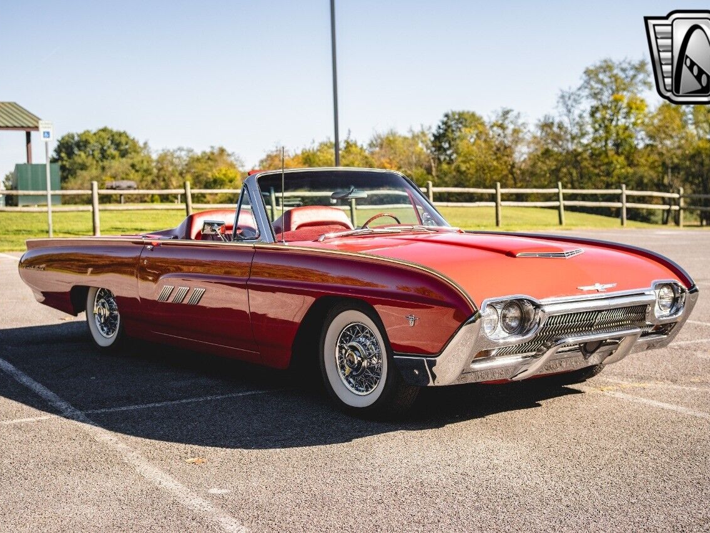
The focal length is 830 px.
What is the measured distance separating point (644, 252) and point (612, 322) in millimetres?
846

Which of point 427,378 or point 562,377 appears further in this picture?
point 562,377

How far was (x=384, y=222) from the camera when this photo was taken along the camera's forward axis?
5.44m

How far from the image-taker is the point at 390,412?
429 cm

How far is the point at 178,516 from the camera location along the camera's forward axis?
3.10 m

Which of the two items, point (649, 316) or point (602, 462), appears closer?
point (602, 462)

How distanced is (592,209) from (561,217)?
17.1m

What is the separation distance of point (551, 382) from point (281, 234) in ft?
6.43

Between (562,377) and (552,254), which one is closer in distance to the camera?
(552,254)

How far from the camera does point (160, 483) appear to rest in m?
3.48

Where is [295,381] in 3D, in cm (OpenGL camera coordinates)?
(-39, -75, -544)

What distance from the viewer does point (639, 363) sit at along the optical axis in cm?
587

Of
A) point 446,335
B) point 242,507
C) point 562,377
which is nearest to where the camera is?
point 242,507

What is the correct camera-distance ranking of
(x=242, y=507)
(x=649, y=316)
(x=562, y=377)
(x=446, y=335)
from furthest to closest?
(x=562, y=377) > (x=649, y=316) > (x=446, y=335) > (x=242, y=507)

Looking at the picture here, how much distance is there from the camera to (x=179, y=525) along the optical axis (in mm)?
3016

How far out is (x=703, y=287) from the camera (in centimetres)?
1034

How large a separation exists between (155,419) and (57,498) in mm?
1201

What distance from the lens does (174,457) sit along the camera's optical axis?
12.6 ft

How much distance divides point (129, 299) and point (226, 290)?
49.4 inches

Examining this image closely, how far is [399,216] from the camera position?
18.1ft

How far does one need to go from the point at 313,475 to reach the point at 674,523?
1.44 metres

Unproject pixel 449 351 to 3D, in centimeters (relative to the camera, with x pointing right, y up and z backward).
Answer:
(44, -39, -383)

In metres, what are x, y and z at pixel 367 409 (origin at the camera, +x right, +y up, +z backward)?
(0.07, -0.75, -4.34)
